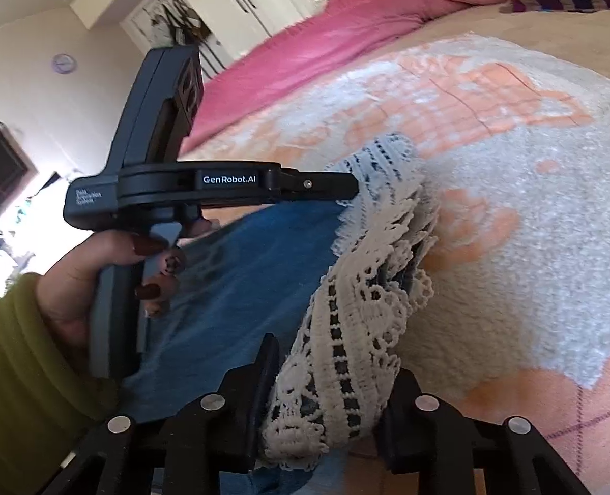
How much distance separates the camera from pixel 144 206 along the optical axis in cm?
13.9

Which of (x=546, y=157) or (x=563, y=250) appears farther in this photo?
(x=546, y=157)

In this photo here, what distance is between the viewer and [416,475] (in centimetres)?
8.5

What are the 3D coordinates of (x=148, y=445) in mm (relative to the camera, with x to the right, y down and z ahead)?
(-39, 48, 58)

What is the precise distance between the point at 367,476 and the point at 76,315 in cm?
19.2

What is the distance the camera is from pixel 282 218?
0.764ft

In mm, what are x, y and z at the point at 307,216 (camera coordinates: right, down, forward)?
(1, -22, 218)

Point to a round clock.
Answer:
(64, 62)

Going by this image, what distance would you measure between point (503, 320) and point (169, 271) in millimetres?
175

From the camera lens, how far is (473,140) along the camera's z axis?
195 millimetres

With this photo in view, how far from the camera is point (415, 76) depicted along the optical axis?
354mm

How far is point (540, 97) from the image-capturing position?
0.611 feet

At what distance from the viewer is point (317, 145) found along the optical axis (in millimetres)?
353

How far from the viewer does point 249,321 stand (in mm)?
181

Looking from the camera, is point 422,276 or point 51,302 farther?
point 51,302

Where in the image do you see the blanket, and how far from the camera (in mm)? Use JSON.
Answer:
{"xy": [569, 260], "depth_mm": 96}

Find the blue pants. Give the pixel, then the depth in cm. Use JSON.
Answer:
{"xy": [238, 290], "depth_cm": 20.5}

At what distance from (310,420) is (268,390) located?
18 millimetres

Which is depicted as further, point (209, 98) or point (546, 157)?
point (209, 98)

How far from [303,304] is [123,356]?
4.75 inches
